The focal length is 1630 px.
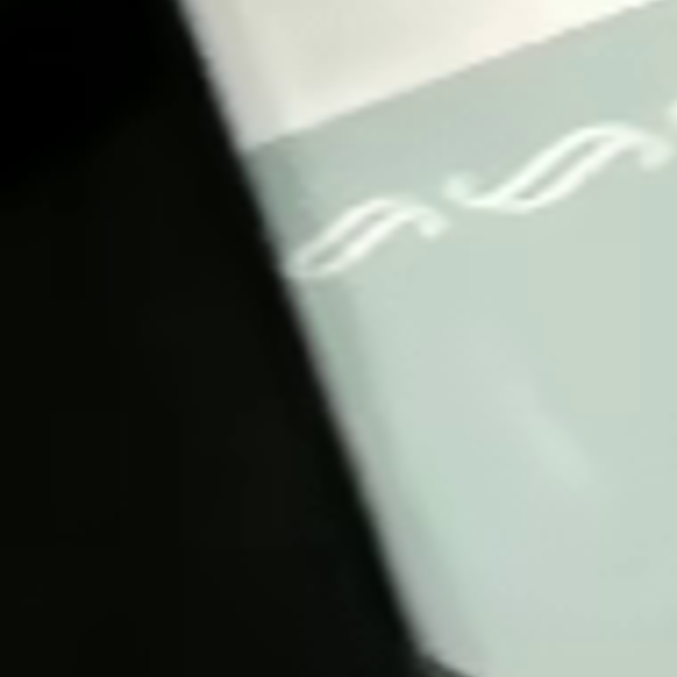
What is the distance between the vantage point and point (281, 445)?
0.939 ft

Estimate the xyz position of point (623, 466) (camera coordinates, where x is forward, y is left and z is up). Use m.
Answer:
(0.270, -0.045, -0.021)

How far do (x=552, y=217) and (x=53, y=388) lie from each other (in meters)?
0.092

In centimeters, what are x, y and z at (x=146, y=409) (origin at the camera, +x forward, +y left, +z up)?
(29.1, 3.4, -1.3)

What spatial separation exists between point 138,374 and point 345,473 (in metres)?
0.041

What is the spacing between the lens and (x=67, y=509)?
0.966ft

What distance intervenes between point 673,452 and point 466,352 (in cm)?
3.6

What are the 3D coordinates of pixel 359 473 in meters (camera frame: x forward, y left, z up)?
(0.283, -0.004, -0.023)

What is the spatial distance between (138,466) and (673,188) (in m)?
0.102

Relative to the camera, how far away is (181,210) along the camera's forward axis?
0.935 feet

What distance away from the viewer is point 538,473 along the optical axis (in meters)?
0.275

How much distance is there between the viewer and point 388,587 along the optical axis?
0.285 meters

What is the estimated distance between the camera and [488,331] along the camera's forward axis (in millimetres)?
274

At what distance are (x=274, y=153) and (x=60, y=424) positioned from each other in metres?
0.063

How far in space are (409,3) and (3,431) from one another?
4.08 inches

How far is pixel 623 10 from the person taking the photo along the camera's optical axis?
26.1 centimetres

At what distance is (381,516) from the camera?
0.283m

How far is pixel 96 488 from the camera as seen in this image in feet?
0.964
